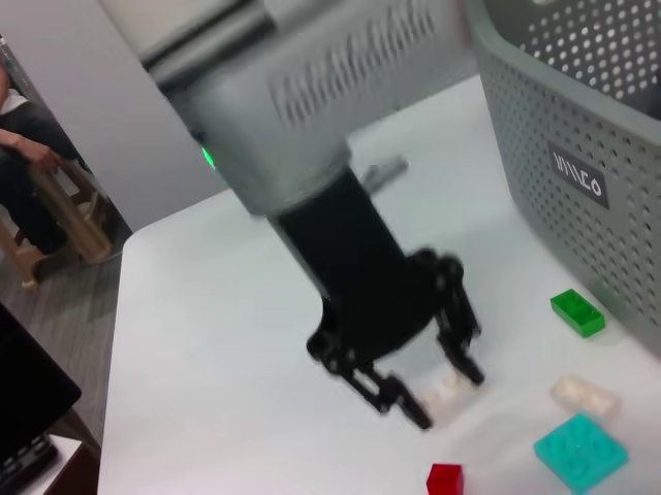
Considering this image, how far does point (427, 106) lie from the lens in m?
0.695

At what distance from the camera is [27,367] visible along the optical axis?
701 mm

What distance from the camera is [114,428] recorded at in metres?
0.460

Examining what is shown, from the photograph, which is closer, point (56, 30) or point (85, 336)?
point (56, 30)

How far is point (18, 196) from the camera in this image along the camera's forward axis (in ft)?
7.279

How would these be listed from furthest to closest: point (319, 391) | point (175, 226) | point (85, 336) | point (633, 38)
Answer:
point (85, 336) > point (175, 226) > point (633, 38) > point (319, 391)

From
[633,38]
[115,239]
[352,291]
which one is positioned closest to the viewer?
[352,291]

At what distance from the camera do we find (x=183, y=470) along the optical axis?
405mm

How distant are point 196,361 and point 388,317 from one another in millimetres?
254

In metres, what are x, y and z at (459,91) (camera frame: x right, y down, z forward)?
(0.135, -0.177, 0.694)

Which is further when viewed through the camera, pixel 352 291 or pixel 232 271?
pixel 232 271

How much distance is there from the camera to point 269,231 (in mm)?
606

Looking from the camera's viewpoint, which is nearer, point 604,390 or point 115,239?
point 604,390

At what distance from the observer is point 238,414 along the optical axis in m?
0.428

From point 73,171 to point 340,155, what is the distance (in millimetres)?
2376

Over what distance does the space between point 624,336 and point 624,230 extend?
0.287 feet

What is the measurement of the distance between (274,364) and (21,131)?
1.983 meters

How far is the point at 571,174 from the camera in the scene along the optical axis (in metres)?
0.331

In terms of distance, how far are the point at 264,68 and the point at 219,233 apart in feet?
1.426

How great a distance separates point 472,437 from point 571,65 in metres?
0.309

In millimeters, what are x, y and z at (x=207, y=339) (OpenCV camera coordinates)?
(-105, 72, 506)

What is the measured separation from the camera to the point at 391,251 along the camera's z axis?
27.2cm

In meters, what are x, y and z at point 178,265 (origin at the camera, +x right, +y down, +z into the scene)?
(-0.156, 0.014, 0.619)
